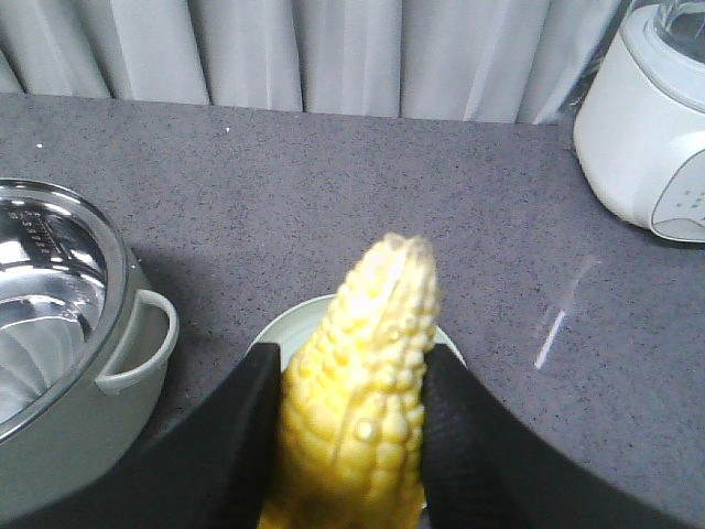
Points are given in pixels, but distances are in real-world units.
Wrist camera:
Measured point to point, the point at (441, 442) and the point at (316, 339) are 3.2 cm apart.
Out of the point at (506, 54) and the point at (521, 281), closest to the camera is the point at (521, 281).
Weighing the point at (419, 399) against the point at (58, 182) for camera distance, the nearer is the point at (419, 399).
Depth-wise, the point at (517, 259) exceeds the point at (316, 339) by 46.3 cm.
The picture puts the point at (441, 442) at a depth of 10.0 cm.
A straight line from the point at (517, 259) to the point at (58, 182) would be 52.3 cm long.
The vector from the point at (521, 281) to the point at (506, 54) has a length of 28.2 cm.
